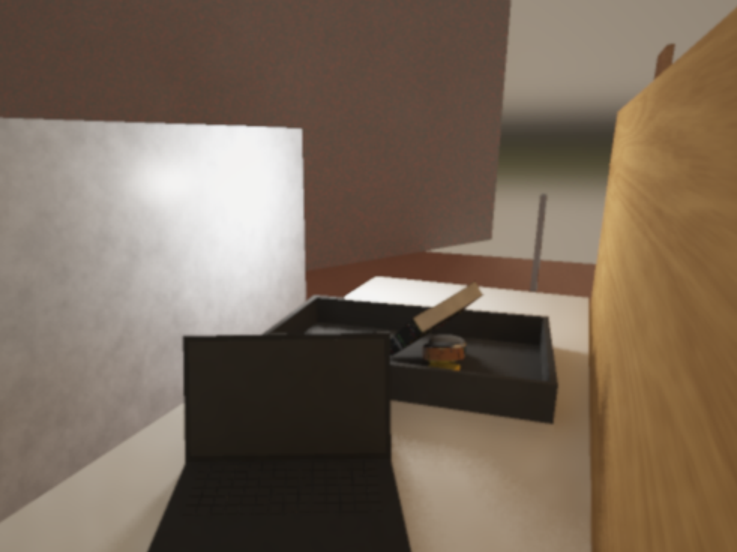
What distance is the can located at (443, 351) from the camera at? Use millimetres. 1097 mm.
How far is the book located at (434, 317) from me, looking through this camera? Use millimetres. 1032 mm.
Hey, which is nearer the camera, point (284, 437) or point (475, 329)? Point (284, 437).
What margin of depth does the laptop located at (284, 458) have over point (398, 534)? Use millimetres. 147 mm.
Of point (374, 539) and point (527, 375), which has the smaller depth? Point (374, 539).
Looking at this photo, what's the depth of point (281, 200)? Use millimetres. 1867 mm.
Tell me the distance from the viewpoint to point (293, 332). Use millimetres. 1293 mm.
